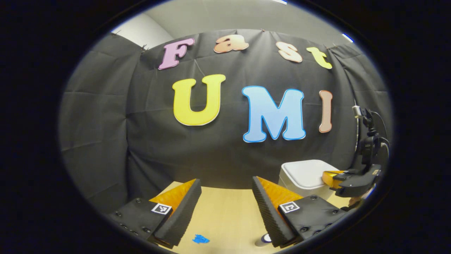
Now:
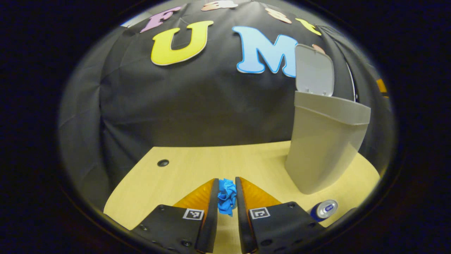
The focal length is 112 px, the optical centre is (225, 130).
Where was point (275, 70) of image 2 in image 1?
[275, 137]
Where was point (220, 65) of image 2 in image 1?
[230, 132]
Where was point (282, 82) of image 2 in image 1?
[282, 145]
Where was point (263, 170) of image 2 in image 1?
[252, 212]
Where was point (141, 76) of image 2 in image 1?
[167, 129]
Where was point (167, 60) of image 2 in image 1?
[188, 120]
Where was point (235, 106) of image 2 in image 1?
[240, 165]
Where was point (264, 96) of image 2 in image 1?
[264, 157]
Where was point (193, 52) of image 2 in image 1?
[209, 118]
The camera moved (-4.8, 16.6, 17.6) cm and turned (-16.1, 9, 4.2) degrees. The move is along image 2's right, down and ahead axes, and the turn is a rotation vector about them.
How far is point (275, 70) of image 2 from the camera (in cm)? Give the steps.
Same point in image 1: (275, 137)
Lens distortion: too large to triangulate
Depth by eye: about 41.4 cm
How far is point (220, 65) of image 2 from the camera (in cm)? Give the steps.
Same point in image 1: (230, 132)
Lens distortion: too large to triangulate
Depth by eye: about 41.7 cm
